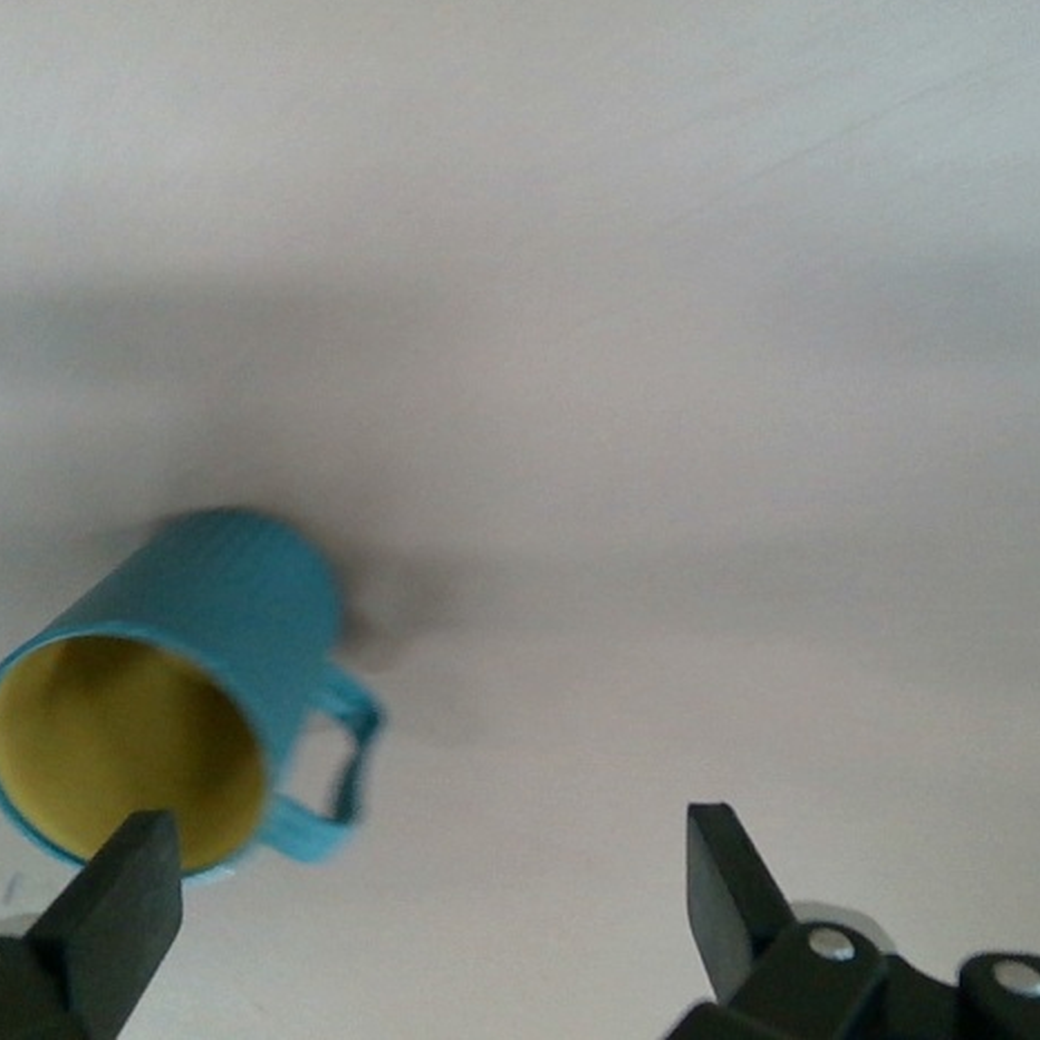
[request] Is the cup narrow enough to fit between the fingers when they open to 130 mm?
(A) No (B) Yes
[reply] B
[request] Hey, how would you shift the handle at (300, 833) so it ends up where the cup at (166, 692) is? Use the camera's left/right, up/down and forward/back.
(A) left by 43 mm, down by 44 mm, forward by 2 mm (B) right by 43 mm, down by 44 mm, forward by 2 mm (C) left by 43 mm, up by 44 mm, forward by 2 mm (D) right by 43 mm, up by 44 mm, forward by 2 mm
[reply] C
